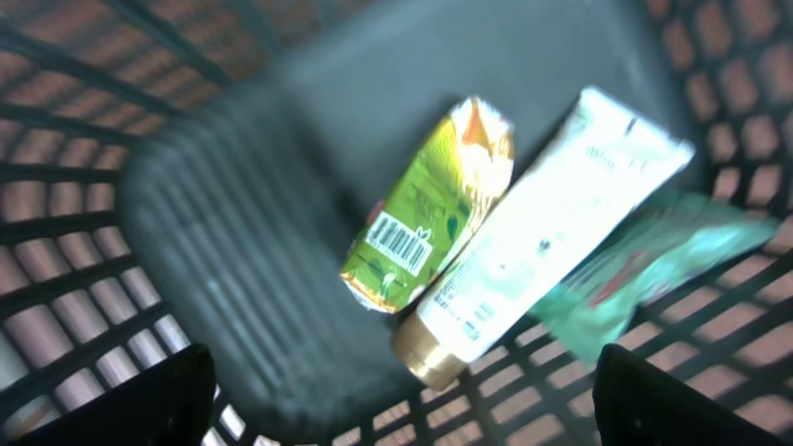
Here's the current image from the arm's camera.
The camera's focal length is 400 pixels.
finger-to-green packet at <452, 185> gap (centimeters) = 15.6
